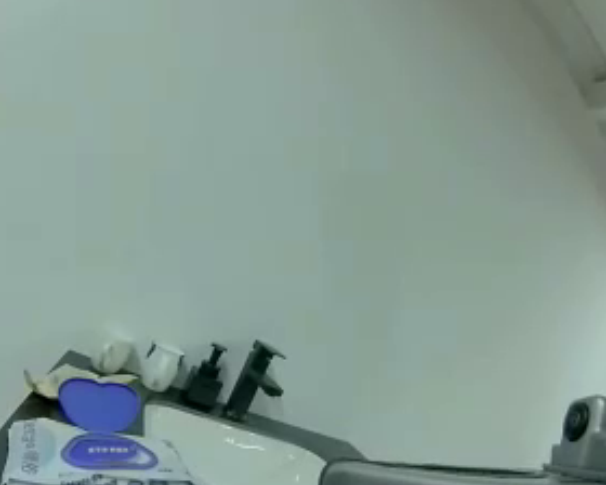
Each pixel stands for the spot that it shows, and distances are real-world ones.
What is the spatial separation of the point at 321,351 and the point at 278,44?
764 mm

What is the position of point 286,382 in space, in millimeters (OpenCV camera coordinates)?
(-30, 339, 755)

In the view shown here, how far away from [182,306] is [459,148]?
93.5 centimetres

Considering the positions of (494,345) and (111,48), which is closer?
(111,48)

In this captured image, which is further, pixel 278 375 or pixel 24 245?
pixel 278 375

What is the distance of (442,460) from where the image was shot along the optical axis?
39.72 inches

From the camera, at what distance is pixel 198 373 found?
24.46 inches

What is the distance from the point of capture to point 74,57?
0.591 meters

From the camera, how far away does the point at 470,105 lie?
1.079 m

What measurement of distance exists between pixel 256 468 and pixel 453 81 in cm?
122.4

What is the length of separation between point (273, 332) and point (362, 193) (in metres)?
0.413

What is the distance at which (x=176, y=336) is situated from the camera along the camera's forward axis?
2.121 ft

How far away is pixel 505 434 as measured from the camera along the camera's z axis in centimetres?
118.0

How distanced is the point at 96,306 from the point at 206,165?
384 millimetres

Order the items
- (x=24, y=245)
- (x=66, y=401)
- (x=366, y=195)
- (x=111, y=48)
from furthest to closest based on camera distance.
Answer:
(x=366, y=195), (x=111, y=48), (x=24, y=245), (x=66, y=401)

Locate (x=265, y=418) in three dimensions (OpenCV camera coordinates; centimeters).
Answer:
(-7.8, 42.5, 71.3)

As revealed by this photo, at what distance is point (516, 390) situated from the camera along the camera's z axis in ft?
3.902

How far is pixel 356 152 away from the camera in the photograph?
86.9cm

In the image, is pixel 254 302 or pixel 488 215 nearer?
pixel 254 302

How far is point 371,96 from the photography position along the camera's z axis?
90.2 centimetres

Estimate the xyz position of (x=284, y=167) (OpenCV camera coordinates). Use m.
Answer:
(-0.039, -0.173, 0.782)

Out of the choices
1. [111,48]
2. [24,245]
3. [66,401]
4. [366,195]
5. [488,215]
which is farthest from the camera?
[488,215]

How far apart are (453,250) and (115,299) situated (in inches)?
36.89
